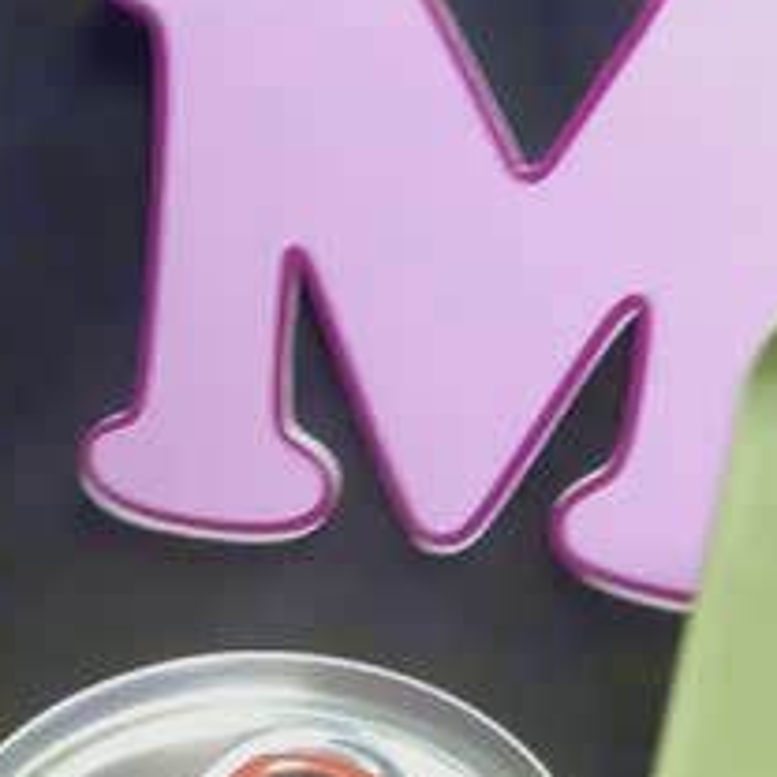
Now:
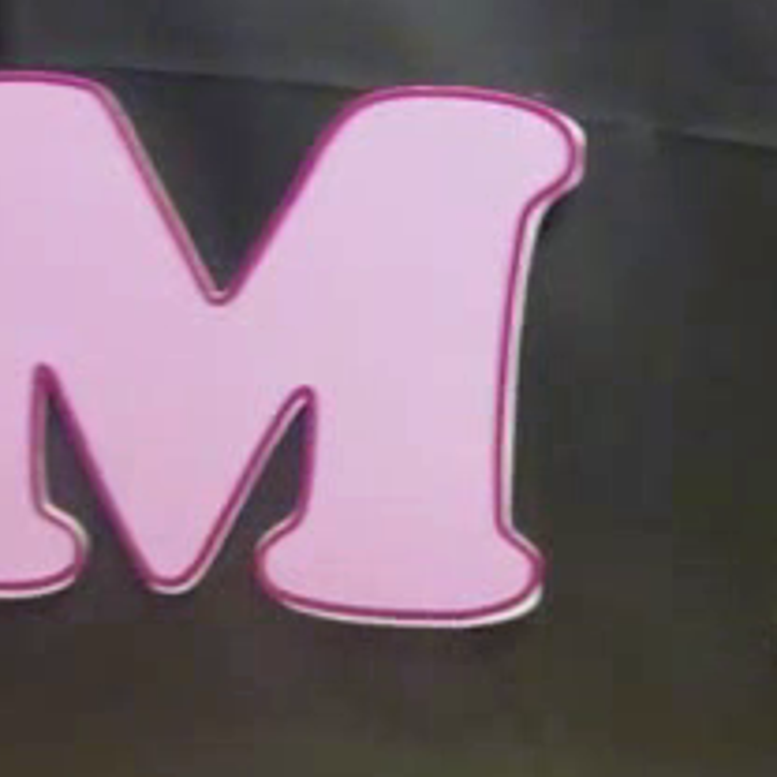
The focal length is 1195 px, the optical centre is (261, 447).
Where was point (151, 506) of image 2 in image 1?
[424, 438]
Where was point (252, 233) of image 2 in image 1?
[573, 90]
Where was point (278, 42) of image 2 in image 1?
out of view
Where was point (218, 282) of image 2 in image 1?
[527, 151]
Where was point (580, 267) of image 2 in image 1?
out of view
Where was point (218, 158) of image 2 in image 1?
out of view
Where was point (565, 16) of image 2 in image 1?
out of view
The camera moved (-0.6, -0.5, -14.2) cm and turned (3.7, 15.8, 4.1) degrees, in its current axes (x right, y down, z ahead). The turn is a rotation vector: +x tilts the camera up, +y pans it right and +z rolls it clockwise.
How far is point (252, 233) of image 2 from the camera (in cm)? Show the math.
Match in image 1: (573, 90)
Lens distortion: too large to triangulate
Estimated depth ≈ 57.5 cm
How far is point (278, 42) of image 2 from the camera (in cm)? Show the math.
Match in image 1: out of view, so can't triangulate
Estimated depth ≈ 55.5 cm
